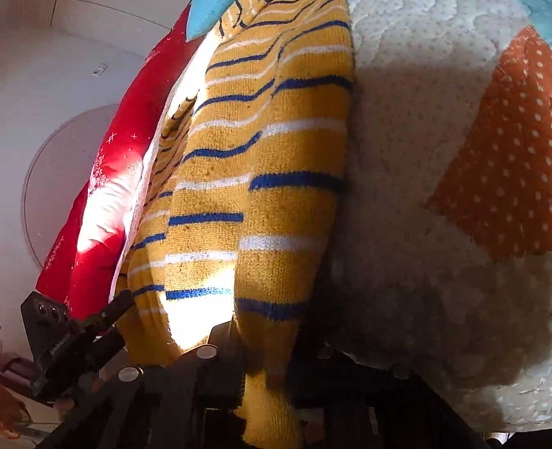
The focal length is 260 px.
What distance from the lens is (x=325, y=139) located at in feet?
0.29

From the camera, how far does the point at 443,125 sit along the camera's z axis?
0.06m

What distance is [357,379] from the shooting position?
6.6 cm

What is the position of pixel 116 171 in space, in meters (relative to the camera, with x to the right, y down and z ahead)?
(-0.451, -0.159, 0.613)

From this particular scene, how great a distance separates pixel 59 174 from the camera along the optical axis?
1.14 meters

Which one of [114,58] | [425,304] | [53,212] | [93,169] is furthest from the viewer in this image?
[114,58]

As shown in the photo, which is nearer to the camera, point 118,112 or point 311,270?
point 311,270

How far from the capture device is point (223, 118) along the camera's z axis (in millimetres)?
147

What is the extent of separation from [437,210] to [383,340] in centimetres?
4.6

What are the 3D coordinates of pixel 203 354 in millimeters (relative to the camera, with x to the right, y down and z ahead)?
(-24, 44, 76)

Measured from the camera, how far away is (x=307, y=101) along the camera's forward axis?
0.298 ft

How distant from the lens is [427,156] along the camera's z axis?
6.7 centimetres

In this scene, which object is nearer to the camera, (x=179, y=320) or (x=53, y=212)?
(x=179, y=320)

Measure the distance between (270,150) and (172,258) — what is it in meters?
0.09

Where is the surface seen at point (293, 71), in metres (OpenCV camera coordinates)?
(0.009, -0.067, 0.096)

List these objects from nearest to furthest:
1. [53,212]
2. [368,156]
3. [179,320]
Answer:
1. [368,156]
2. [179,320]
3. [53,212]

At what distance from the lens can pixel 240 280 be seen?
0.09 m

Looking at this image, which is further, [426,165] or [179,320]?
[179,320]

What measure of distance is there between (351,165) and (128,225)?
2.331ft

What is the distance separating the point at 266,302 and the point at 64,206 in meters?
1.63

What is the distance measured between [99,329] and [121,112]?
0.73 meters

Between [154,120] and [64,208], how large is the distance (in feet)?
3.24

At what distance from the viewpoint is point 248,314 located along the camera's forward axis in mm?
89
